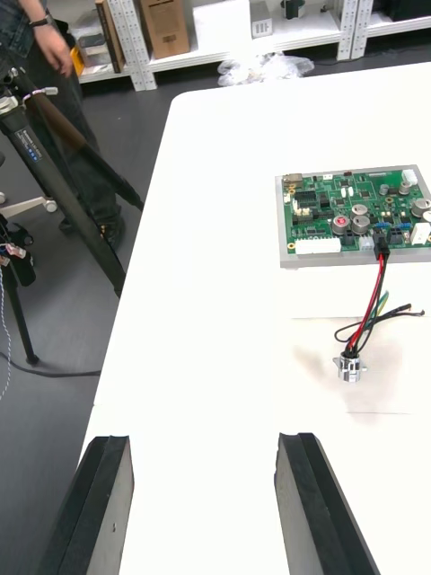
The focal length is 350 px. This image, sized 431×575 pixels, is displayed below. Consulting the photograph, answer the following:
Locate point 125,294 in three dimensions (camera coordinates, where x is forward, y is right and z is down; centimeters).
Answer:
(61.9, -15.3, 1.4)

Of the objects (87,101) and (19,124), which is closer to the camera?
(19,124)

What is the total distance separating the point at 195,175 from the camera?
0.781 metres

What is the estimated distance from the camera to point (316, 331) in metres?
0.526

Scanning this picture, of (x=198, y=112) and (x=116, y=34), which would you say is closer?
(x=198, y=112)

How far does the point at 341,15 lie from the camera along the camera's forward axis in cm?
219.9

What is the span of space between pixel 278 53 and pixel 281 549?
9.051 ft

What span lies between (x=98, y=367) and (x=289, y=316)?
42.67 inches

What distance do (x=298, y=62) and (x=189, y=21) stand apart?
0.814 m

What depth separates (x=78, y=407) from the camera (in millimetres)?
1321

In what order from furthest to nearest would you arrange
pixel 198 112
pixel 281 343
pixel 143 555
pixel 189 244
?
pixel 198 112, pixel 189 244, pixel 281 343, pixel 143 555

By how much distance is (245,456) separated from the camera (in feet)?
1.445

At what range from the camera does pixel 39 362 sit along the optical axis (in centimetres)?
146.7

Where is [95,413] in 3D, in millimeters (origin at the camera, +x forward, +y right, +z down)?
(501, -167, 183)

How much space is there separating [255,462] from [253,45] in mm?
2675

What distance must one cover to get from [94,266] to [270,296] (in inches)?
53.22

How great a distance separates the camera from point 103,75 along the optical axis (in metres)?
2.485

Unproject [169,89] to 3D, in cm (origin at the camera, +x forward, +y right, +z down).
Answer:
(246.4, -30.4, -138.8)

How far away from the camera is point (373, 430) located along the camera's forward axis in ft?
1.433

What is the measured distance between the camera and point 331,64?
2.327 meters

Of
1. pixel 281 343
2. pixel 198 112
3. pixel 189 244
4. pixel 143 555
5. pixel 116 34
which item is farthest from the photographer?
pixel 116 34

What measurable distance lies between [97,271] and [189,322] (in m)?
1.266

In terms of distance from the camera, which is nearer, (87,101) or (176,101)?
(176,101)
